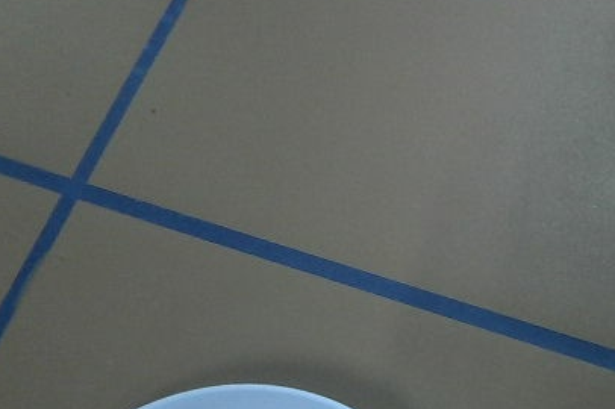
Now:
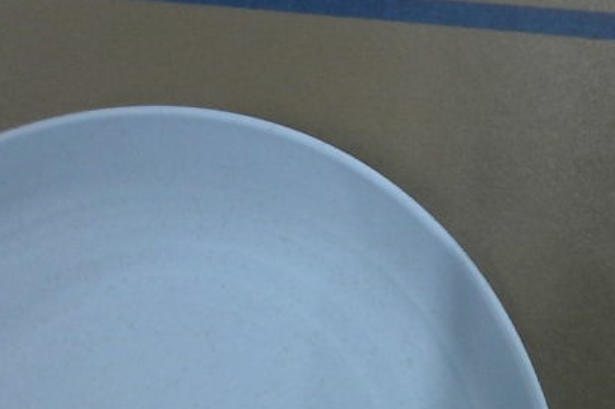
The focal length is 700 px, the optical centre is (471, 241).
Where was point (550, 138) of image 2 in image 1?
out of view
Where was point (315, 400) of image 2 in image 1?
out of view
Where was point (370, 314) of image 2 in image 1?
out of view
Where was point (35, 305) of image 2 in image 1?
out of view
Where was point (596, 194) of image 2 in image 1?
out of view
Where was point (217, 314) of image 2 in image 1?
out of view
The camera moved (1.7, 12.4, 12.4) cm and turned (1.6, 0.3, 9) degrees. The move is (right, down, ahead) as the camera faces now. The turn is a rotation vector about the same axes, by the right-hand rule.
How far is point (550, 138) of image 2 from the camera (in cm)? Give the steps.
In image 1: out of view, so can't triangulate
Depth by eye ≈ 21.0 cm
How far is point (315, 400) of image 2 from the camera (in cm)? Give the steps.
In image 1: out of view, so can't triangulate
Depth by eye ≈ 18.6 cm
